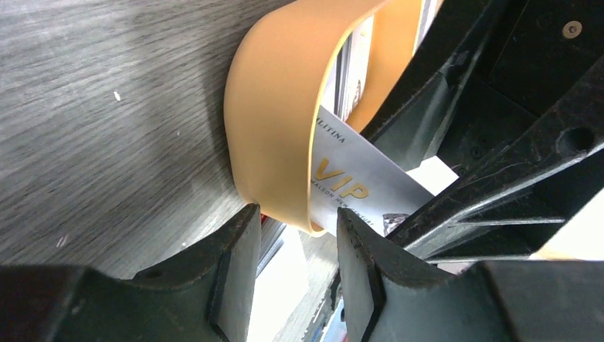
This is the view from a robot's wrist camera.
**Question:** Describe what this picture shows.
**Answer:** A black two-fingered gripper reaches toward a tan, curved-edged holder containing a silver card with gold lettering, beside a black frame-like structure and above a grey wood-grain surface.

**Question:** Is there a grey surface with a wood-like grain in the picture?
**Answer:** Yes, there is.

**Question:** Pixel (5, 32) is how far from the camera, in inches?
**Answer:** about 2.6 inches

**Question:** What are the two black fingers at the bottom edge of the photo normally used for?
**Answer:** They are used for gripping and holding objects.

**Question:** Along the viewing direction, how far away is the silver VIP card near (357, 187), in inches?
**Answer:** about 5.3 inches

